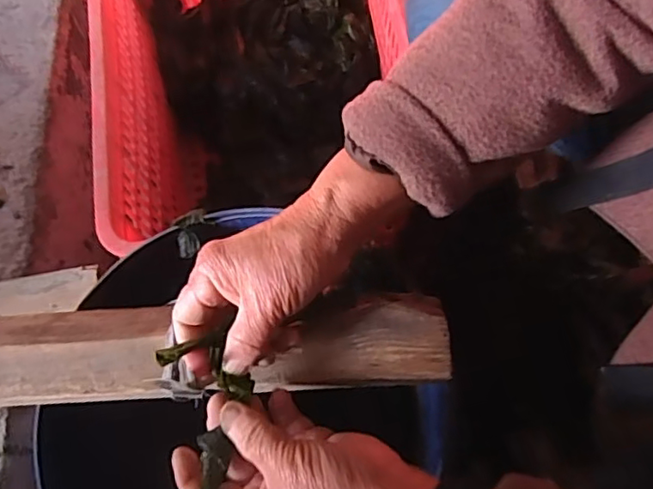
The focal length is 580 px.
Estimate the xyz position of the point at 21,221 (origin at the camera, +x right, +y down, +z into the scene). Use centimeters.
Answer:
(-31.7, -2.4, 61.3)

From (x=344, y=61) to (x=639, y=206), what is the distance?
18.03 inches

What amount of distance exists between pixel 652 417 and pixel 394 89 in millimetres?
261

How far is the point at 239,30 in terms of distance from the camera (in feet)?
2.554

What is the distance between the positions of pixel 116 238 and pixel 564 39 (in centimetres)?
40.9

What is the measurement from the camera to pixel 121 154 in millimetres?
607

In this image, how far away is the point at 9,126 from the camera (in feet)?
2.159

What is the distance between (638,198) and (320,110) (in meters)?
0.469

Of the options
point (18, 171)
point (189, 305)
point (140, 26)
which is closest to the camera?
point (189, 305)

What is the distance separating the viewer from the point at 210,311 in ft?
1.128

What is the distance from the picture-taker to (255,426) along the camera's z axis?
1.064 feet

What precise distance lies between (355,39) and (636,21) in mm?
499

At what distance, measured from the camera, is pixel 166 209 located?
2.396 ft

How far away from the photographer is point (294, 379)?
0.376 m

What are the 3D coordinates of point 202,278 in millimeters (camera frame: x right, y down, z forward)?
(-71, 19, 335)

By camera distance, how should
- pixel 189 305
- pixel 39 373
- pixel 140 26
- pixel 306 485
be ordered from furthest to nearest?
pixel 140 26
pixel 39 373
pixel 189 305
pixel 306 485

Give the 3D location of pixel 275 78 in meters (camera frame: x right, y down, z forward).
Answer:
(-0.068, -0.224, 0.772)

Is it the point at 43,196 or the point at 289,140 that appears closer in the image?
the point at 43,196

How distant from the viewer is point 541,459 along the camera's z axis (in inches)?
27.39

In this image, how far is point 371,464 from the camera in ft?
1.027

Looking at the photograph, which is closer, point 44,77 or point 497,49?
point 497,49

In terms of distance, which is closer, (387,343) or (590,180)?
(387,343)

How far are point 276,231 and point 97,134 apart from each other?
0.329 meters
